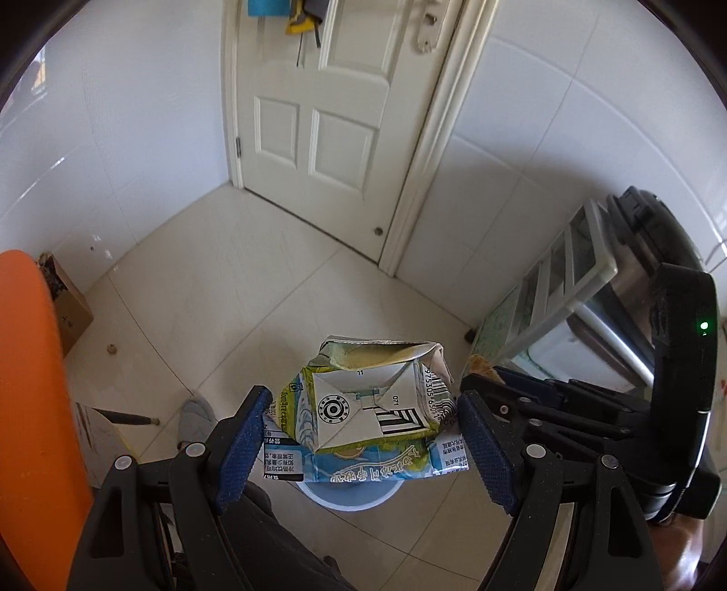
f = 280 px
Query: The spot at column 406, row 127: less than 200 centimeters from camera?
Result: Yes
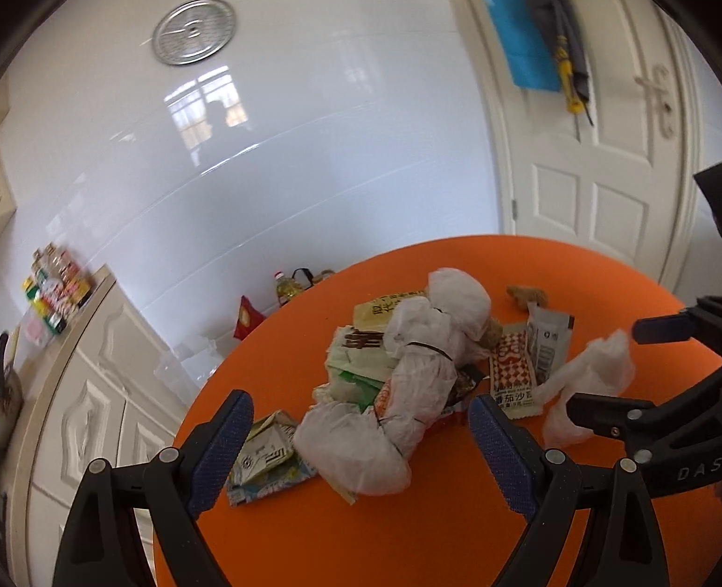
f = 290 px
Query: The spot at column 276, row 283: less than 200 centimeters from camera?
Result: Yes
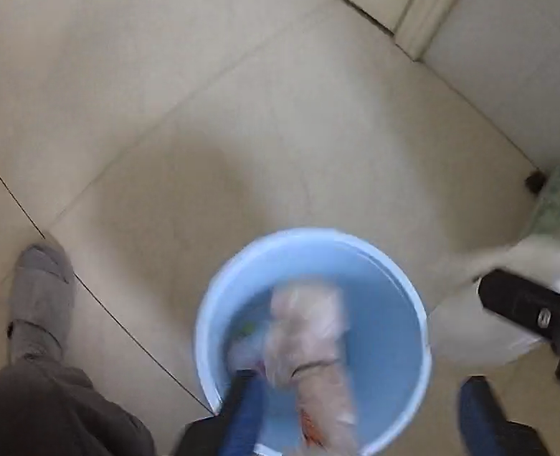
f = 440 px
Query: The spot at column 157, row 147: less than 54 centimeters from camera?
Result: No
